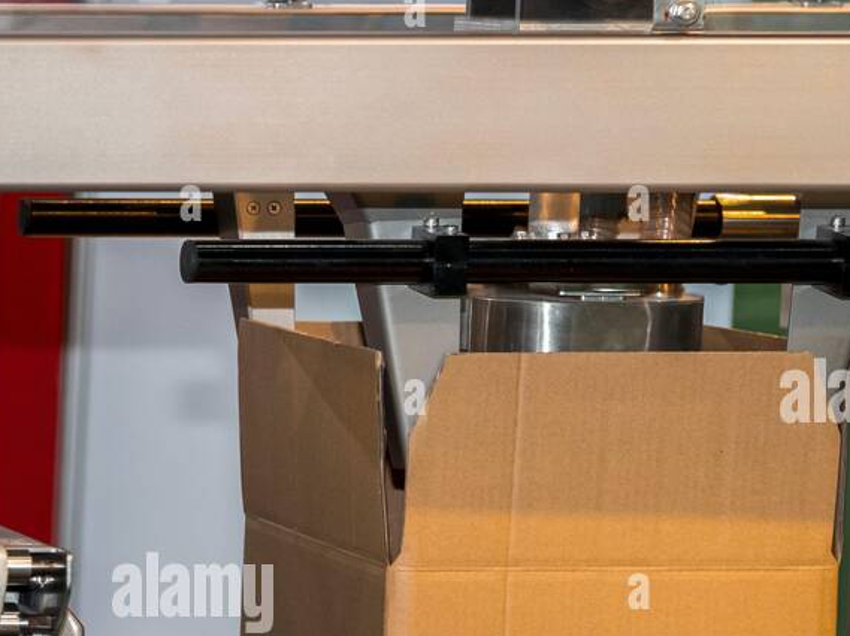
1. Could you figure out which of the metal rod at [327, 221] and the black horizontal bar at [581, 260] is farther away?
The metal rod.
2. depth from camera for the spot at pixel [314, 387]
Roughly 2.37 metres.
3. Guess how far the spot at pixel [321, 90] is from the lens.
Roughly 1.95 metres.
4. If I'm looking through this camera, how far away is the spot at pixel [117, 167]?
Roughly 1.94 metres.
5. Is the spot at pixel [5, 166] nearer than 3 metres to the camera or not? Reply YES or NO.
YES.
